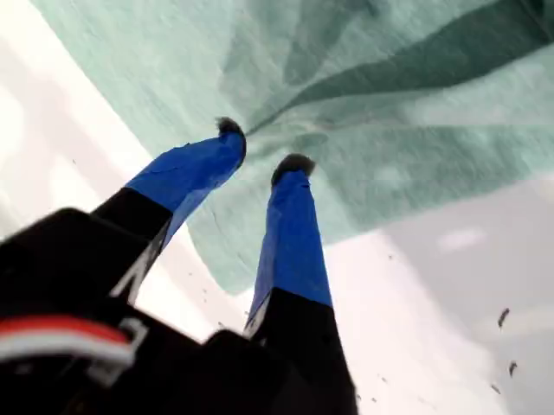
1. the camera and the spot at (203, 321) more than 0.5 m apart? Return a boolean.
False
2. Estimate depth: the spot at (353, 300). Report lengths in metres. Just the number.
0.232
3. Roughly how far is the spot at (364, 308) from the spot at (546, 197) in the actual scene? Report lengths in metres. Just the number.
0.109
